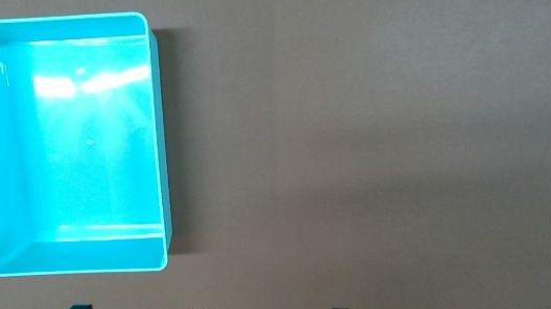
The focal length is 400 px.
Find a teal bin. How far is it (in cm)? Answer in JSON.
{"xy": [58, 92], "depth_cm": 57.9}
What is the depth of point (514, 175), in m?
0.606
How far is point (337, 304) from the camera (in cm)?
64.9
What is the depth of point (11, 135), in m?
0.583
